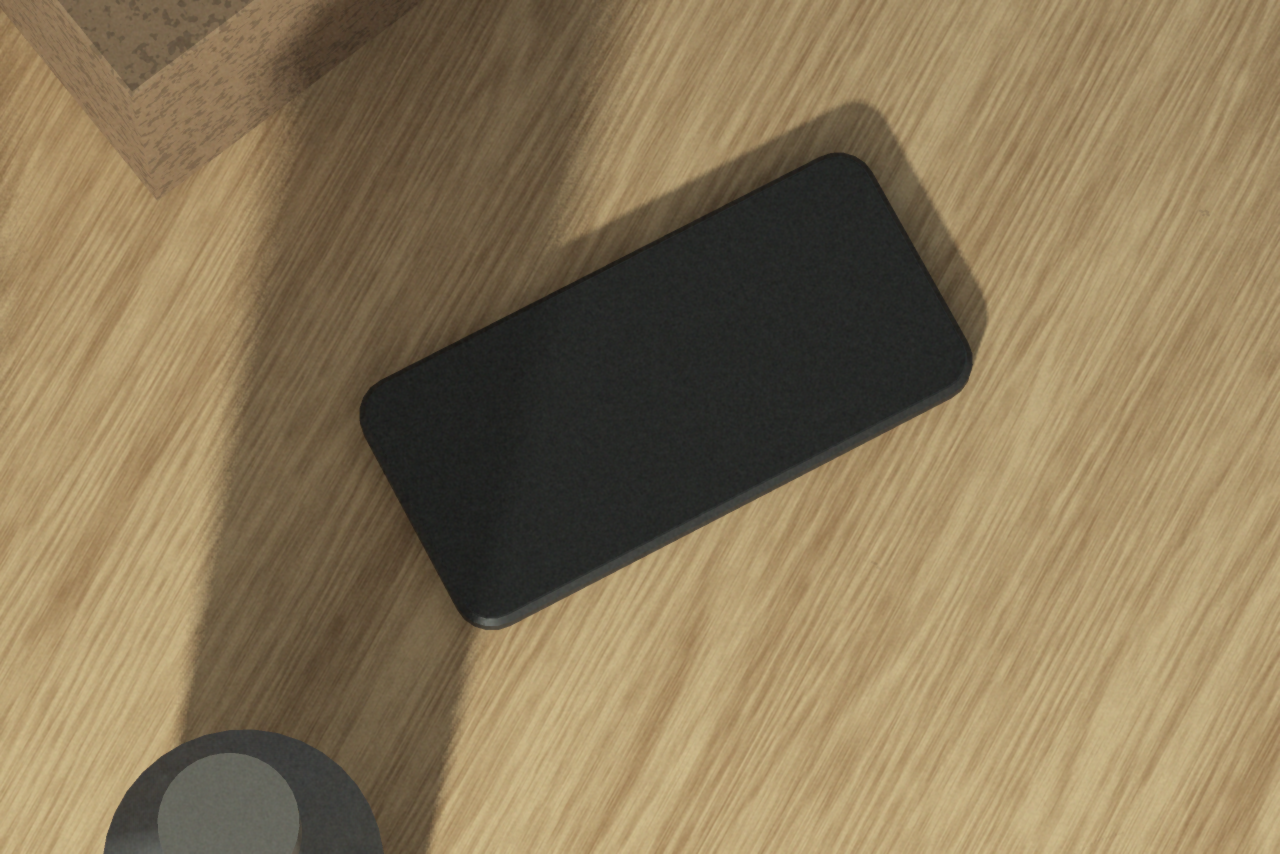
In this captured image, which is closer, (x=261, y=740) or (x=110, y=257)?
(x=261, y=740)

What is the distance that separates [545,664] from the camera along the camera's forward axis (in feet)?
4.71

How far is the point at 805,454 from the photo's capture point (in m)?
1.44

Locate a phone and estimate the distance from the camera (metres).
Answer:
[665,390], 1.443 metres

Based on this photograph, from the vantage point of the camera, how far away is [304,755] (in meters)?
1.29

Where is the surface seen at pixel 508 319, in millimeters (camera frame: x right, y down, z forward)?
(-33, -27, 1447)

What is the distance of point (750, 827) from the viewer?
1.43 metres

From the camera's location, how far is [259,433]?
1.45m

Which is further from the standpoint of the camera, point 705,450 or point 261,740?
point 705,450

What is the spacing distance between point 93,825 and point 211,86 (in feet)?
0.60

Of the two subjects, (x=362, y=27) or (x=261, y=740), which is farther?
(x=362, y=27)

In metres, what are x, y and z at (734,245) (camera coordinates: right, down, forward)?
(0.024, -0.045, 1.452)

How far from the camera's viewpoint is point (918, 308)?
144.9 centimetres

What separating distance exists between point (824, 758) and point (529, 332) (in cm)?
12.8

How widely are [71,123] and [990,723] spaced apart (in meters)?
0.28

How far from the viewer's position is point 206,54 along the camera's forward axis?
138.8cm

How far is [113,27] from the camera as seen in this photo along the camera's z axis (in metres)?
1.38

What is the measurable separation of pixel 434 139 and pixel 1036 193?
0.498 feet
